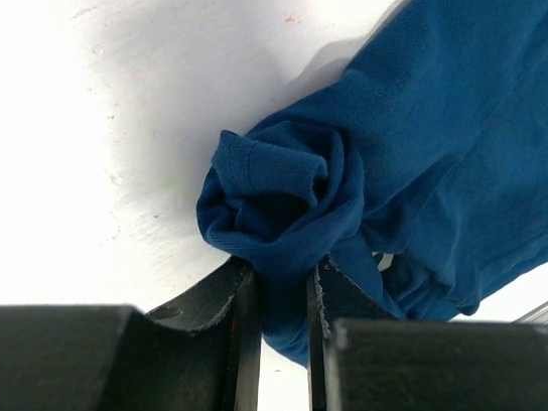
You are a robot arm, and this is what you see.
Q: Is the navy cloth at (463, 152) right of the gripper or left of it?
A: right
Q: If the end effector travels 88 mm straight along where it's pointed, does it stop short of the navy cloth at (463, 152)?
A: no
